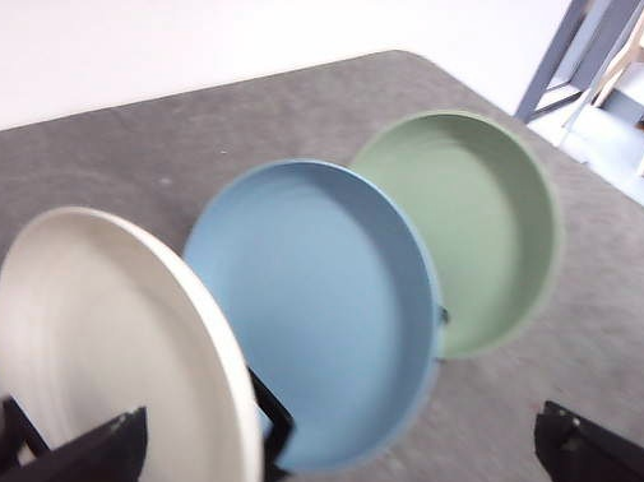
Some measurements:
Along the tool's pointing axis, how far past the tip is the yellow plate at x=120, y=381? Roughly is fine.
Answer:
It's 19 cm.
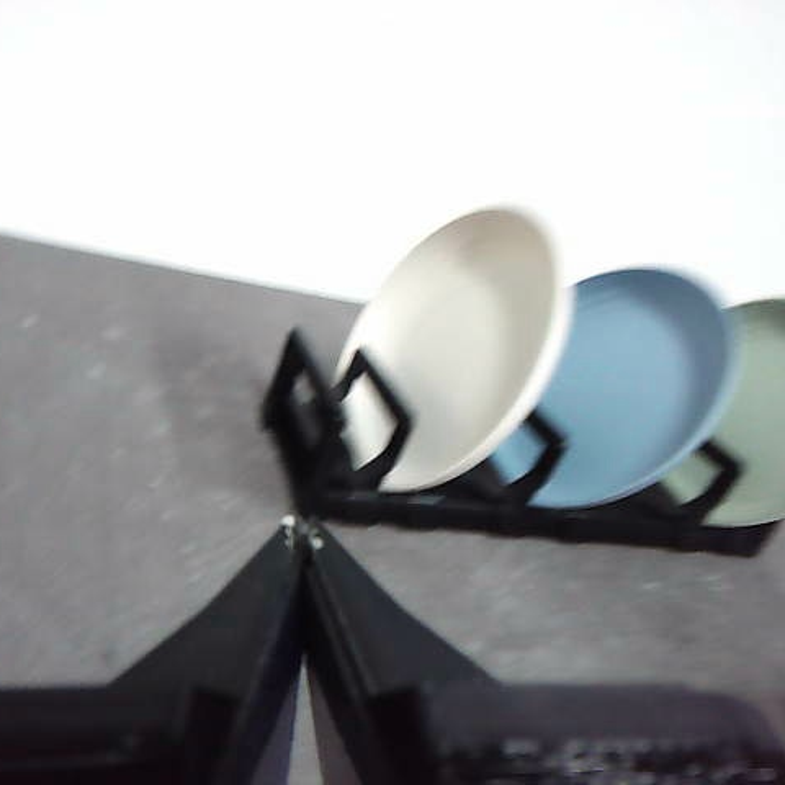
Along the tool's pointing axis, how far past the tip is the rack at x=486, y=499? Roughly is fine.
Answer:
It's 35 cm.
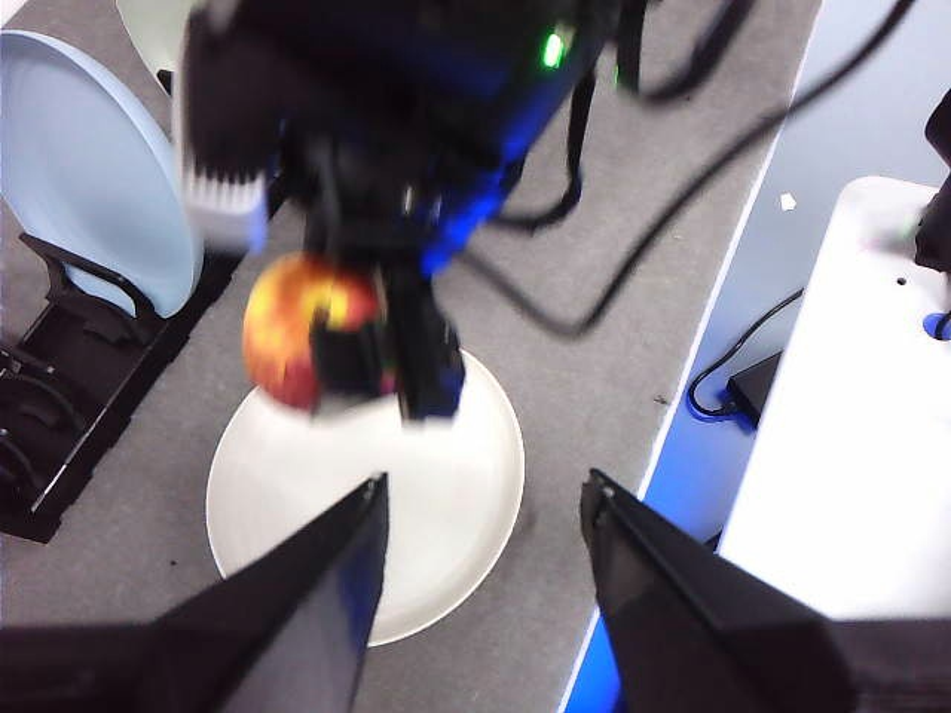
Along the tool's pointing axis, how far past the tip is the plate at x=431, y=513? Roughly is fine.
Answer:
It's 25 cm.
